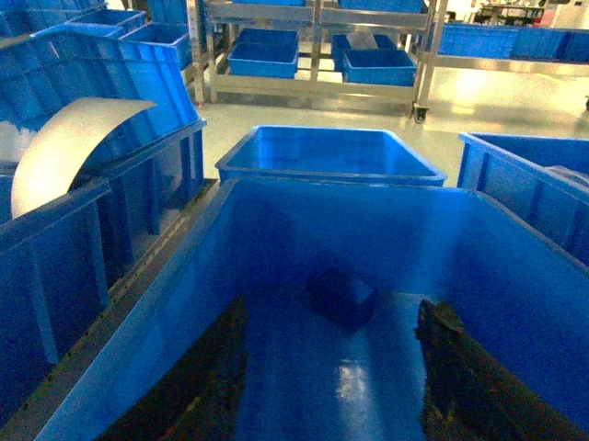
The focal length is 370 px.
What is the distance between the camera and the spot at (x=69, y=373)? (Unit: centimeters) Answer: ~35.5 centimeters.
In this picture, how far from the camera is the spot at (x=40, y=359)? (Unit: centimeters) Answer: ~34.8 centimeters.
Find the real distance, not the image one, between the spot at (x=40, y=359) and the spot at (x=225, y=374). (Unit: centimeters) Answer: ~36.7 centimeters.
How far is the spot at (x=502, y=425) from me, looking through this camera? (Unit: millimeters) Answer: ~62 millimeters.
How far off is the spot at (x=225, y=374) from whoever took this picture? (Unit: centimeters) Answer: ~7.7 centimeters.
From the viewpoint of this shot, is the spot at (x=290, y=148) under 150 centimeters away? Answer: Yes.
